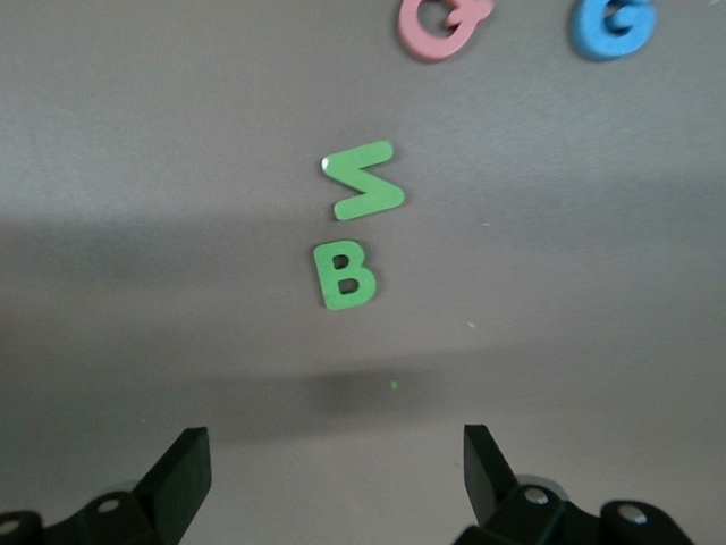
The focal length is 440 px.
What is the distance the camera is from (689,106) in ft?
0.649

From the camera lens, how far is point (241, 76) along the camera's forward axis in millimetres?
190

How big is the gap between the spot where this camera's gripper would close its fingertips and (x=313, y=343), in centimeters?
5.7

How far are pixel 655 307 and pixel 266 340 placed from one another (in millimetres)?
191

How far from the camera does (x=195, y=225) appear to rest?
0.200 m

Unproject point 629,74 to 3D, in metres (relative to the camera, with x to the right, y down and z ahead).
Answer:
(0.118, -0.089, 0.195)

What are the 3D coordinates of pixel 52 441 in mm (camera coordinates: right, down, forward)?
(-156, 83, 216)

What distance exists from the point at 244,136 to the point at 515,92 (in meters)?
0.122

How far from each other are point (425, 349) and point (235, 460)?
0.112 m

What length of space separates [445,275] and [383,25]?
0.114 m

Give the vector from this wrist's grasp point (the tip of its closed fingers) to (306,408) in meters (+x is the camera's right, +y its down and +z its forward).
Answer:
(-0.018, 0.007, 0.054)

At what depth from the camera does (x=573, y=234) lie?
0.207m

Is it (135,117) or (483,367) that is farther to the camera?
(483,367)

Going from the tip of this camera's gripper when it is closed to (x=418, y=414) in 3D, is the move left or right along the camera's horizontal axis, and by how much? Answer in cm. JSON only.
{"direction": "right", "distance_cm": 3.7}

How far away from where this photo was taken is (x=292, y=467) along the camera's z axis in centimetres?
22.3

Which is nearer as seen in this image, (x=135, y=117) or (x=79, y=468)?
(x=135, y=117)

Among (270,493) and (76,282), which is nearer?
(76,282)

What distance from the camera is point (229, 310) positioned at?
0.682 feet

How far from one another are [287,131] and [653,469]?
0.252 meters

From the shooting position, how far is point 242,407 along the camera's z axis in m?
0.216

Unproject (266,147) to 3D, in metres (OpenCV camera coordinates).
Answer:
(-0.045, -0.057, 0.196)

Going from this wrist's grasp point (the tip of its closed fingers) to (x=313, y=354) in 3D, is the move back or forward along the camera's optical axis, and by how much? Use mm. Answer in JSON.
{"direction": "forward", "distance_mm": 49}

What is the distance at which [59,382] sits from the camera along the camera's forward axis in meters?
0.211

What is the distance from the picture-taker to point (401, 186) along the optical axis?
20.1cm

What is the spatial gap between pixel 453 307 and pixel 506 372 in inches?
1.73
